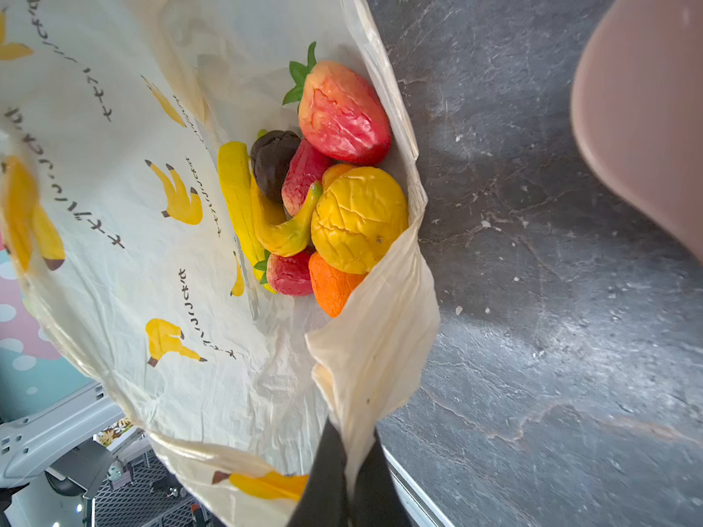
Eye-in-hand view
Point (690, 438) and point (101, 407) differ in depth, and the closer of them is point (690, 438).
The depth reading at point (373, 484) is 0.070 metres.
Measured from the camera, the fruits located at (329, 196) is 0.191 metres away.
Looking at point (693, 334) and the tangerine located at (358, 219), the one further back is the tangerine located at (358, 219).
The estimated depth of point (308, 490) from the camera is 0.069 metres.
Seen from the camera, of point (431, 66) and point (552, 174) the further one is point (431, 66).
